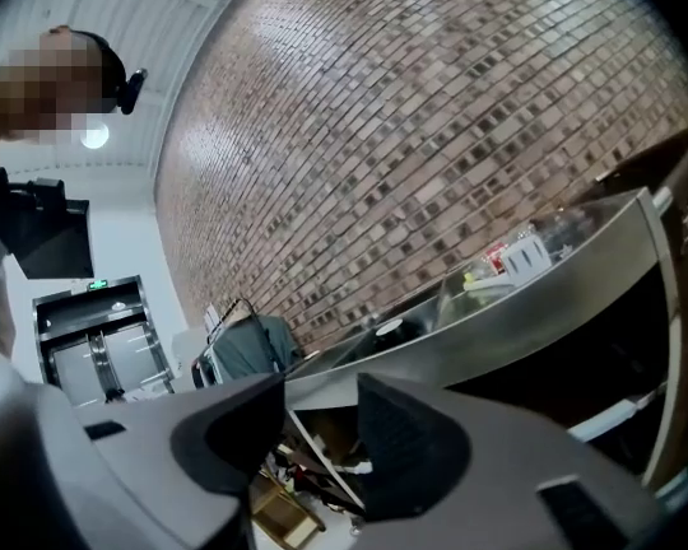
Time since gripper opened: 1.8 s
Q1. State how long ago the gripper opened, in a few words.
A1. 1.8 s

Q2. Guess how far pixel (357, 138) is from the lens. A rough figure will do.
A2. 0.70m

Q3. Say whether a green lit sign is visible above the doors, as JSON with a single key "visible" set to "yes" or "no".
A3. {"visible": "yes"}

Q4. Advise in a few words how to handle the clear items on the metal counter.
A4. Grip gently and lift slowly

Q5. Nearer to camera: pixel (229, 122), or pixel (203, 255)?
A5. Pixel (229, 122)

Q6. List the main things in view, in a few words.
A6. Brick wall, metal counter, double doors, gripper jaws, person

Q7. Is the distance from the camera to the brick wall at pixel (427, 148) smaller than the distance from the camera to pixel (179, 154)? (yes/no)
A7. Yes

